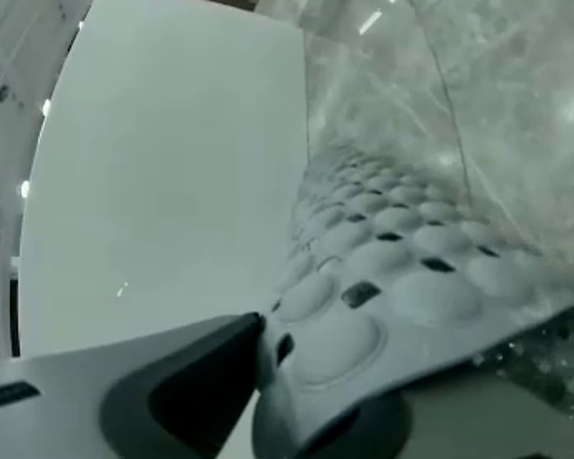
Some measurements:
**What's the distance to the spot at (102, 269) from the camera position (centimeters)? Leave out the unit.**
37.5

**If you stretched a string from the spot at (150, 226) straight to the spot at (201, 22), how long would it be (centimeters)? Leave out the unit.**
51.4

**Where along the depth axis is the spot at (201, 22), counting from the camera (centimeters)? Leave out the unit.**
46.8

**is the camera less than 10 cm away from the spot at (450, 14)**
no

